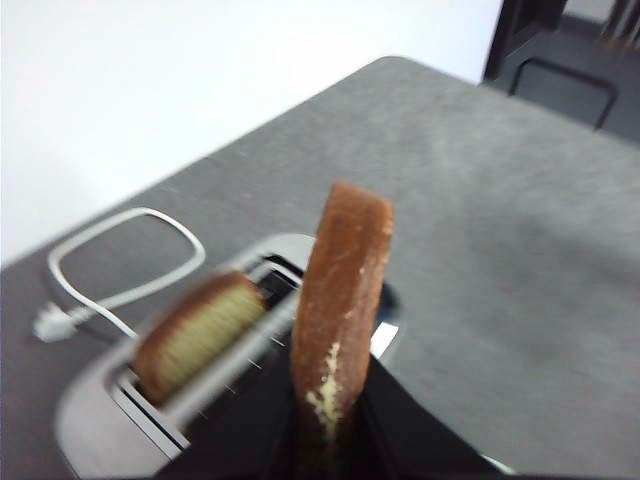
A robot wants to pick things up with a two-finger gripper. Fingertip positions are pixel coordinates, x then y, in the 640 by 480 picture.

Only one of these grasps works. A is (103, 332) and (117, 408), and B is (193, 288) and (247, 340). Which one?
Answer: B

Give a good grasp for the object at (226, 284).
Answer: [[171, 299], [220, 368]]

